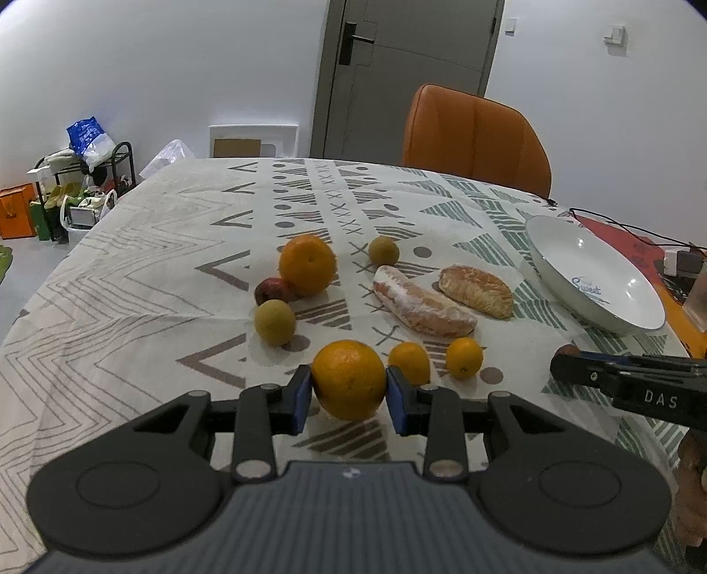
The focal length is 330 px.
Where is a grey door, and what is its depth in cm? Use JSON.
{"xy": [406, 75], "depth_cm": 138.0}
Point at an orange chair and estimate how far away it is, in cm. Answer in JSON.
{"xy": [474, 132], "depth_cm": 74.7}
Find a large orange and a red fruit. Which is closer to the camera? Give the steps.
Large orange: at (349, 375), depth ≈ 12.8 cm
Red fruit: at (269, 288), depth ≈ 21.3 cm
Depths: 12.8 < 21.3
Answer: large orange
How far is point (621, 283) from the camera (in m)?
0.316
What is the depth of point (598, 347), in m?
0.240
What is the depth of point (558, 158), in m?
1.040
